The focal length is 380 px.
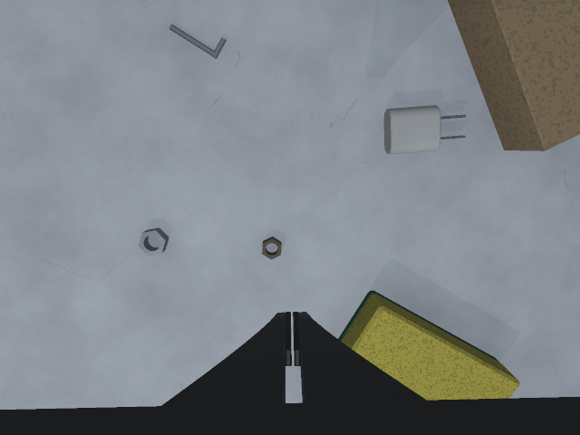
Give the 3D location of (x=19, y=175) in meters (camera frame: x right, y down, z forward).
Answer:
(-0.177, -0.028, 0.246)

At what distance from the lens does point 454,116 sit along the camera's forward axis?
235mm

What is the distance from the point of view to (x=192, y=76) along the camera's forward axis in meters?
0.237

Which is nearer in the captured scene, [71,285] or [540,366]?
[71,285]

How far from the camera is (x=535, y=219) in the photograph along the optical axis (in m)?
0.261

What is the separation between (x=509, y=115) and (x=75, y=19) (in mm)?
271

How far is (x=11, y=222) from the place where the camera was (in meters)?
0.252

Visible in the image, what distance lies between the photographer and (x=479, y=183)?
0.837 ft

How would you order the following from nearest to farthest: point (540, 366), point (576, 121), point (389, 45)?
point (576, 121) < point (389, 45) < point (540, 366)

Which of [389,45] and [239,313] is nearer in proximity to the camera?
[389,45]

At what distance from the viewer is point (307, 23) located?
9.18 inches

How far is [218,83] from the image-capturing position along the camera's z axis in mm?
238

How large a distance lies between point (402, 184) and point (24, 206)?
254 millimetres

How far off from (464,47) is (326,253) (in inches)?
6.28

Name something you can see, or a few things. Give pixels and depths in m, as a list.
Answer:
- plug [414, 130]: 0.230 m
- sponge [424, 353]: 0.245 m
- nut [270, 254]: 0.256 m
- hex key [198, 43]: 0.231 m

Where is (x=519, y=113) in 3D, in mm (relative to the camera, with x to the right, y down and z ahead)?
(133, -60, 217)

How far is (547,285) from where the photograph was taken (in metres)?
0.270

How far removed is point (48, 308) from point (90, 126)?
0.431ft
